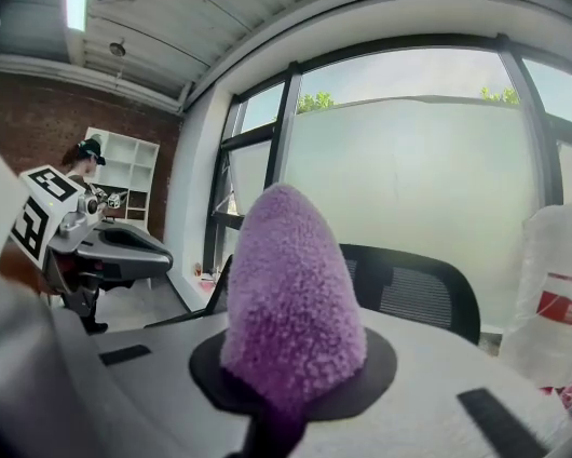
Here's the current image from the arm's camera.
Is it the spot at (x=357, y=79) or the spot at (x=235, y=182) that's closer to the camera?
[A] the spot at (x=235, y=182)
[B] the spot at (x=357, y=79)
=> B
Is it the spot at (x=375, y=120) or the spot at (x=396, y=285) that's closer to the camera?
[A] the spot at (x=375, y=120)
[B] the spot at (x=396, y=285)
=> B
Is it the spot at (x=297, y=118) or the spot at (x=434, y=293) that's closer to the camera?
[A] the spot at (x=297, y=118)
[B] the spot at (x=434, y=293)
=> B
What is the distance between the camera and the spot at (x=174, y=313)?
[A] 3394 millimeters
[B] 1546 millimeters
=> B
